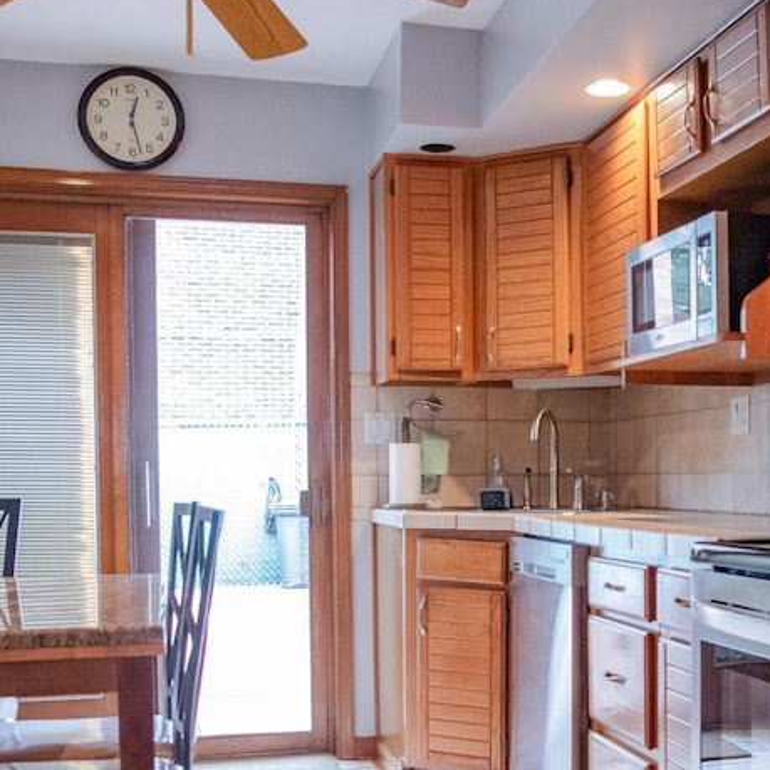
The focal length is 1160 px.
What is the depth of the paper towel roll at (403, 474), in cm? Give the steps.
Edges: (405, 442), (405, 507)
Real size ≈ 22.9 cm
Size in the image = 507 − 442 = 65 px
Depth = focal length × real size ÷ size in the image = 1160 × 22.9 ÷ 65 = 408.7 cm
